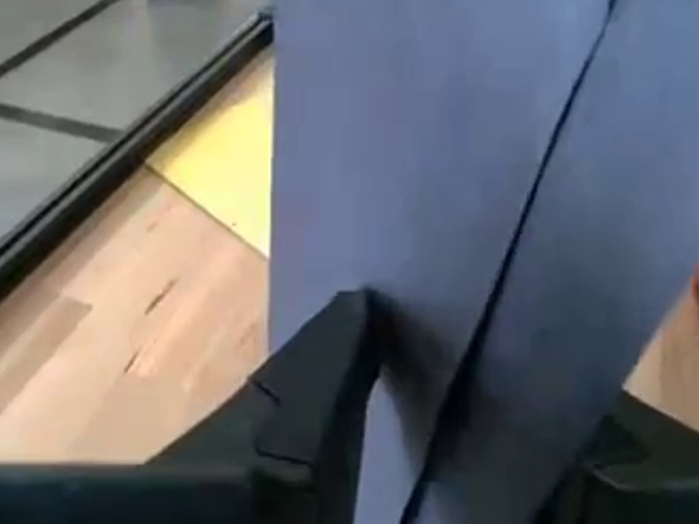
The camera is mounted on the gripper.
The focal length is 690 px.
How should the TCP move, along its own three axes, to reach the sheet at pixel (504, 118)?
A) right by 0.8 centimetres / down by 3.9 centimetres / back by 2.2 centimetres
B) right by 0.8 centimetres / up by 3.9 centimetres / back by 2.2 centimetres
=> B) right by 0.8 centimetres / up by 3.9 centimetres / back by 2.2 centimetres
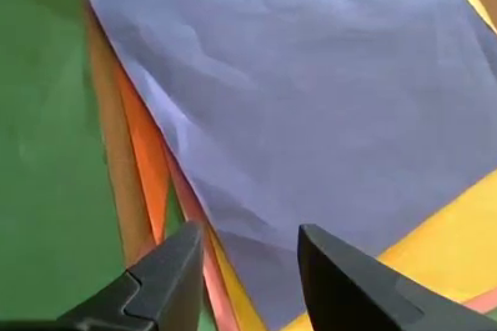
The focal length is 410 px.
How should the TCP move, along its own three axes, to reach the blue sheet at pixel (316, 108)?
A) left by 5.3 centimetres / up by 0.3 centimetres / forward by 16.1 centimetres
B) right by 5.3 centimetres / up by 0.3 centimetres / forward by 16.1 centimetres
=> B) right by 5.3 centimetres / up by 0.3 centimetres / forward by 16.1 centimetres
